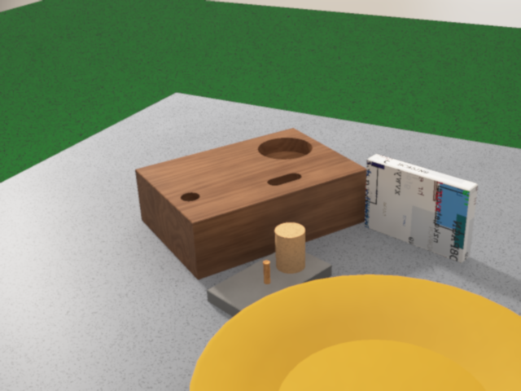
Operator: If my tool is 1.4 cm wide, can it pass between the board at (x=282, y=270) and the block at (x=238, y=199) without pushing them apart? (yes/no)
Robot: no
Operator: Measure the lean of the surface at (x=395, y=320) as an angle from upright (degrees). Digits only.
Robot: 68
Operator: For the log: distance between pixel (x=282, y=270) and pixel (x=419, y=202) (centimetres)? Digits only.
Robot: 11.0
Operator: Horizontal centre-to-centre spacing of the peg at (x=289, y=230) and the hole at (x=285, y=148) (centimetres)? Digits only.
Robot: 11.7
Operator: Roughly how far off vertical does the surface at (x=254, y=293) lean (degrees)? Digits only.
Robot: 90
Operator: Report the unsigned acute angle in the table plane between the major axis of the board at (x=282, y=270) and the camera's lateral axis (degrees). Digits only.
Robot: 44
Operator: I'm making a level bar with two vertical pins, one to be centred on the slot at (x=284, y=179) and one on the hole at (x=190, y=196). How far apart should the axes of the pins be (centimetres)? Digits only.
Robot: 7.1
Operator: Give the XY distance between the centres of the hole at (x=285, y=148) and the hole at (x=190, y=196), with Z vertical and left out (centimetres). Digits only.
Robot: 10.6
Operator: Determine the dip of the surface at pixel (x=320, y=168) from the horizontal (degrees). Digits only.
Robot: 0
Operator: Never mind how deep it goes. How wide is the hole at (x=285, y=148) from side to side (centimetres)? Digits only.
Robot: 4.4
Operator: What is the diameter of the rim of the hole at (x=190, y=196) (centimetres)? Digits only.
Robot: 1.4
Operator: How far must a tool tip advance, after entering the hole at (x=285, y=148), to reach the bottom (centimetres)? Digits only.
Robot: 1.3
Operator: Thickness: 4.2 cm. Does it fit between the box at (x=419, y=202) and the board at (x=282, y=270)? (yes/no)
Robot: yes
